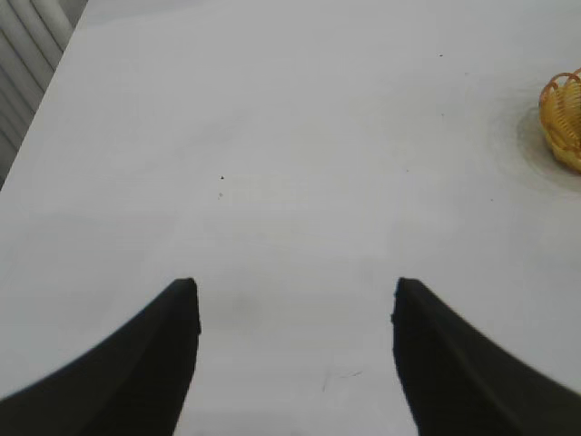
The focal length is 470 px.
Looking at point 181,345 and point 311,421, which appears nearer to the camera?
point 181,345

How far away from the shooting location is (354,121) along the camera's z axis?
18.14 inches

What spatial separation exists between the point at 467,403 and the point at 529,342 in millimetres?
292

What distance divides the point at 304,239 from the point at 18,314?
0.723ft

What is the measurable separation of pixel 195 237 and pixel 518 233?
0.26 meters

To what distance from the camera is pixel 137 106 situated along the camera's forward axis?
0.47m

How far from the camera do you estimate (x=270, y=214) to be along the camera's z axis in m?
0.40

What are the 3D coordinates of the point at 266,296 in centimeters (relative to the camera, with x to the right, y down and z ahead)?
(-2.3, 6.8, 35.5)

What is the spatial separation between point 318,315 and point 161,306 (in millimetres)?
256

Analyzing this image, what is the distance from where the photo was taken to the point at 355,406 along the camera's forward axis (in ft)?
1.02

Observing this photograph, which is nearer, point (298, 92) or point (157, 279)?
point (157, 279)

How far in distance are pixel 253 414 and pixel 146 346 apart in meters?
0.25

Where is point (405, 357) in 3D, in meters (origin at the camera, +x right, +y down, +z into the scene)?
(0.027, 0.037, 0.115)

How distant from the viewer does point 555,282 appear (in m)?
0.36

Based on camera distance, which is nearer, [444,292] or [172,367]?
[172,367]

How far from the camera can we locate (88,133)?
1.481 feet

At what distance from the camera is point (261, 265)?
0.37 m

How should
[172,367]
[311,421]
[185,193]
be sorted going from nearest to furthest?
[172,367] → [311,421] → [185,193]

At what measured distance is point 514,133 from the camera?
453 mm

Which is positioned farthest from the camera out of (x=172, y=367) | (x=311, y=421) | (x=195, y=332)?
(x=311, y=421)

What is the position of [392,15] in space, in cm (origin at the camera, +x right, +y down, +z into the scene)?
(11.4, -22.6, 56.0)

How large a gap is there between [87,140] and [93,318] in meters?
0.18

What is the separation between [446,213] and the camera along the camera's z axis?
39.8 cm
